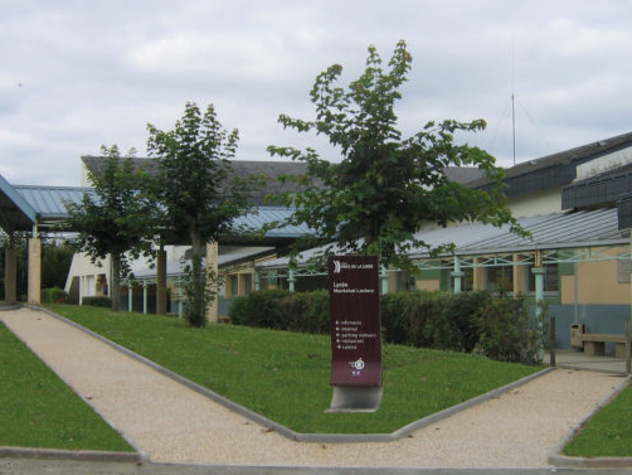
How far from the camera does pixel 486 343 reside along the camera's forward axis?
18.1 m

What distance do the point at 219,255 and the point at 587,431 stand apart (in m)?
38.3

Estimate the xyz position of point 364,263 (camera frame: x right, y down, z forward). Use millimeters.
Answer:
(649, 354, 12529)

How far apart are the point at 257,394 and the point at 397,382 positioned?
2494 mm

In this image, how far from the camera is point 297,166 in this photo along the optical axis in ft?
191

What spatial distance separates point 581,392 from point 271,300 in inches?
579

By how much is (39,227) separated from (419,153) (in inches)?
816

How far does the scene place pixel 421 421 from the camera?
11225 mm

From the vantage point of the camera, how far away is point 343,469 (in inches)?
355

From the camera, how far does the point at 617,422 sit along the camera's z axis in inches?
437

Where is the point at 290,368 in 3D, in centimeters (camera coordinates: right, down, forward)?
(-43, 217, 1559)

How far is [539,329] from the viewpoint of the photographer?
1810cm

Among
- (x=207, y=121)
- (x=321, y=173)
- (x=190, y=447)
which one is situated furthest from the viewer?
(x=207, y=121)

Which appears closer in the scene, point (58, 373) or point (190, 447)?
point (190, 447)

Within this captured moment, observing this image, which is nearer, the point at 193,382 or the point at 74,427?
the point at 74,427

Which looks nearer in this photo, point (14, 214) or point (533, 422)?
point (533, 422)

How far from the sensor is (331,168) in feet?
53.9

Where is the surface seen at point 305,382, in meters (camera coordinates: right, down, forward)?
(-0.16, 2.19, 14.19)

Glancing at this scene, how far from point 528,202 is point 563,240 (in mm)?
8295

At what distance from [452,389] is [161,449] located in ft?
17.1

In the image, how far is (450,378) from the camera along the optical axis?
14.7m

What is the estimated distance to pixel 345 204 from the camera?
1541cm

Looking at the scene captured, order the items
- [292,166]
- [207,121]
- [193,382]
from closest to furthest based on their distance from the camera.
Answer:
[193,382] → [207,121] → [292,166]
